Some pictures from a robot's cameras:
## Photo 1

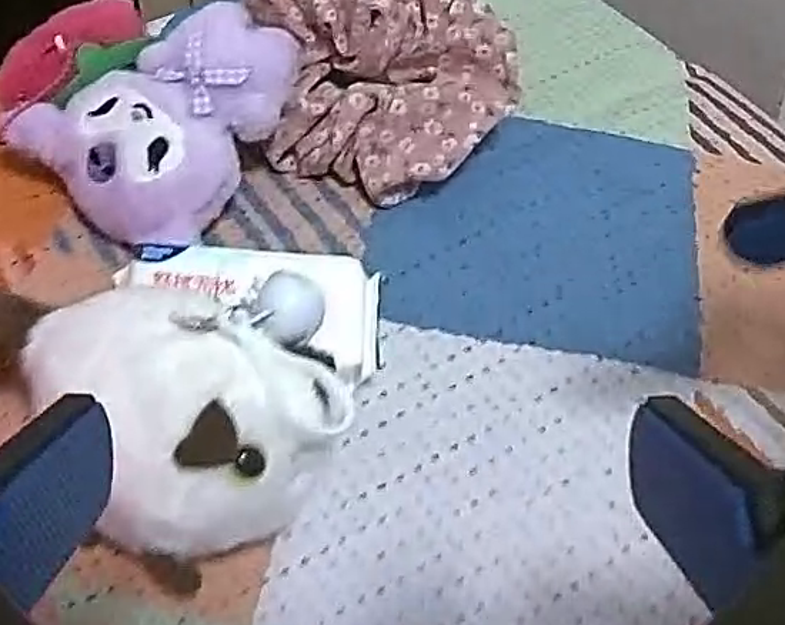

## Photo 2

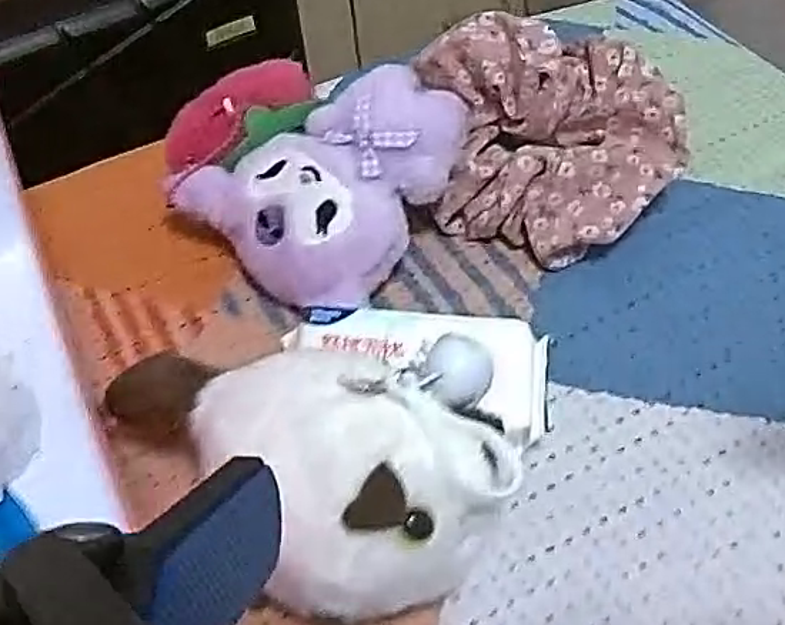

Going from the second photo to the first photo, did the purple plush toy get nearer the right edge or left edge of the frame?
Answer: Left edge.
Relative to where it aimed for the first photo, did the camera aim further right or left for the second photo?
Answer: Left.
